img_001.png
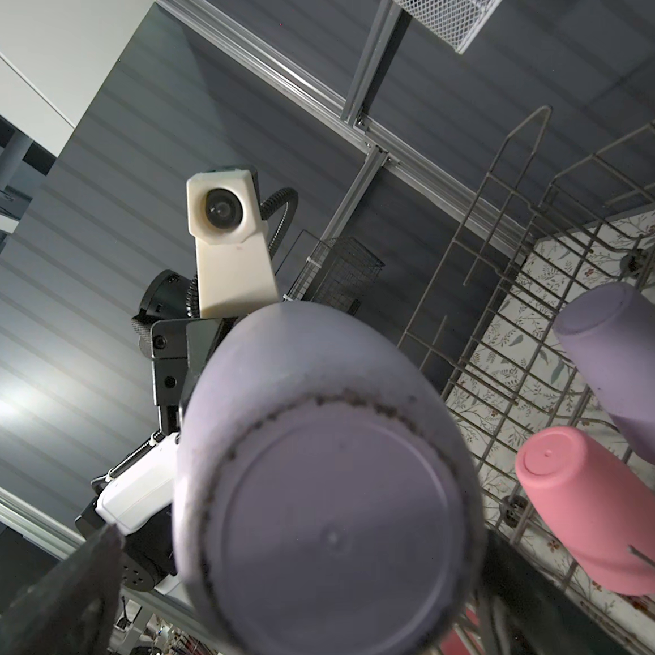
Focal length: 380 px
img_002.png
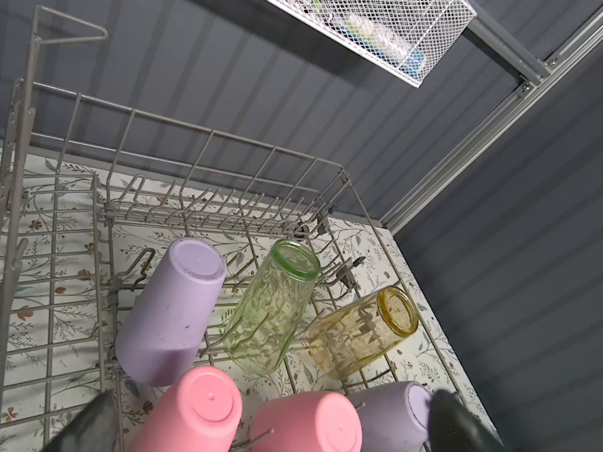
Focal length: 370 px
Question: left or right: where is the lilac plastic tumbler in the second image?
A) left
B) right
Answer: A)

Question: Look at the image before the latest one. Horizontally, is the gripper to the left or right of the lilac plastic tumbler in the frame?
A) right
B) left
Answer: B)

